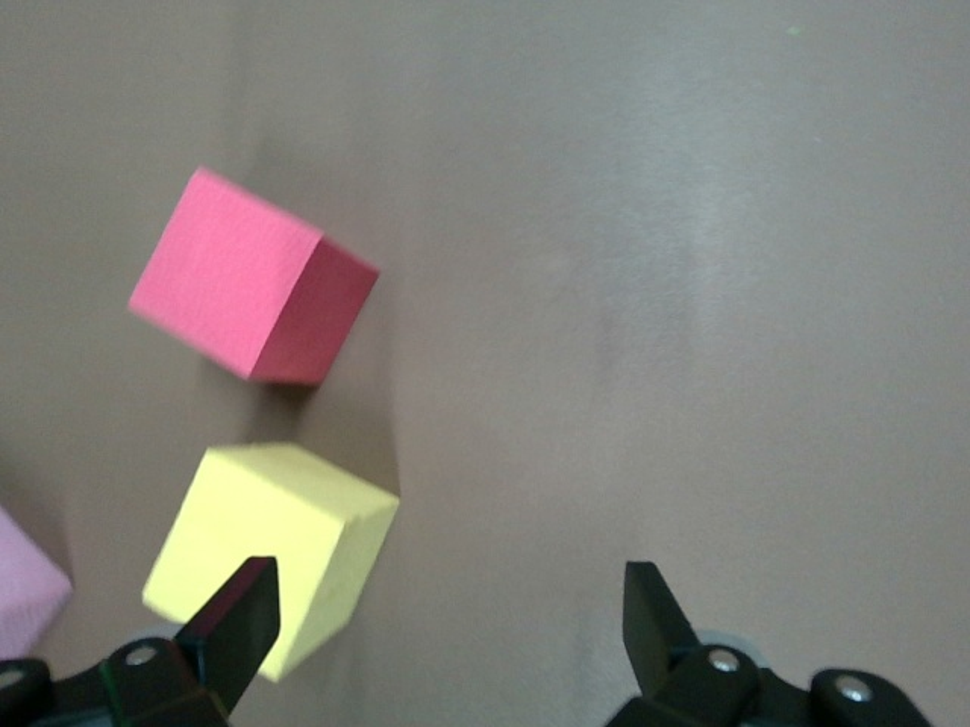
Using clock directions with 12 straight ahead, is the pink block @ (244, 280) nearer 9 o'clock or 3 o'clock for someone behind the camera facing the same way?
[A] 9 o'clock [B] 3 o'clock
A
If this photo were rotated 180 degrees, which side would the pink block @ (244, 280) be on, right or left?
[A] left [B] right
B
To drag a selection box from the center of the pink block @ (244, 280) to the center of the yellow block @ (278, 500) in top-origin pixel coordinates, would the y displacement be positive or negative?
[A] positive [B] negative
A
